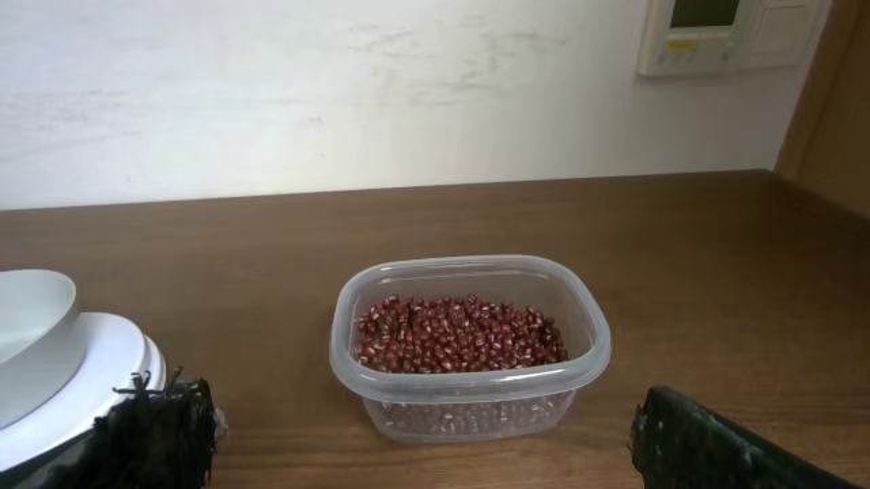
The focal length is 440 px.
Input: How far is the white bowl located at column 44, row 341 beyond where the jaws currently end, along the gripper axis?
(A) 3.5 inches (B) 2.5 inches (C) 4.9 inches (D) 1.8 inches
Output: (C)
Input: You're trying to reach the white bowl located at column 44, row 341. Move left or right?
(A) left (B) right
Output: (A)
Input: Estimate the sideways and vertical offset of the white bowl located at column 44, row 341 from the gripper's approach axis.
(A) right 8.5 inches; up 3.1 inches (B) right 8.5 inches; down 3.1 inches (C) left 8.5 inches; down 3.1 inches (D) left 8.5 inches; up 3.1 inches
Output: (C)
